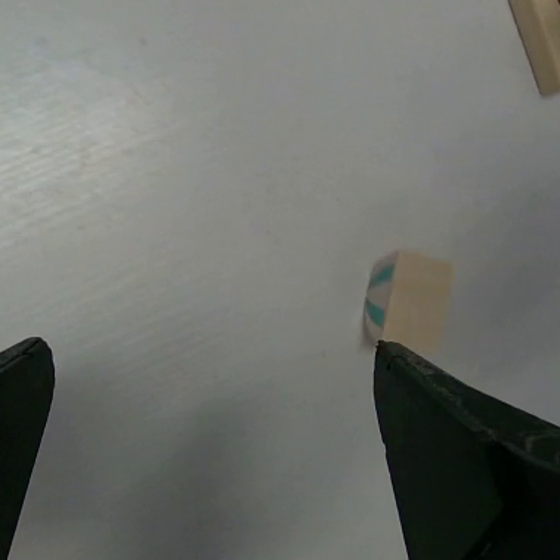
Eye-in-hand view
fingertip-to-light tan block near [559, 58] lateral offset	17.1 centimetres to the right
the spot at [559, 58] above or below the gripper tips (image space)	above
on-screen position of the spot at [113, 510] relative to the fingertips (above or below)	below
